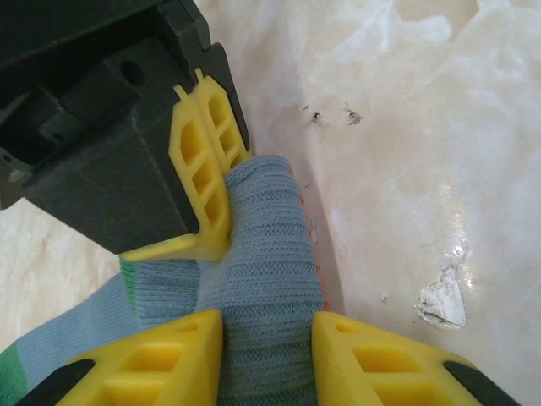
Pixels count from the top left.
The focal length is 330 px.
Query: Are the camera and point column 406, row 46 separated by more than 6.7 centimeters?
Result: Yes.
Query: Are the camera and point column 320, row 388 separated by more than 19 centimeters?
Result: No.
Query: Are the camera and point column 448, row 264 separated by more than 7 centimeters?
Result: Yes.
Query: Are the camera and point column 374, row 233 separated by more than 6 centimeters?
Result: Yes.
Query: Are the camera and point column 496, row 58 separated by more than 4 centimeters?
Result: Yes.
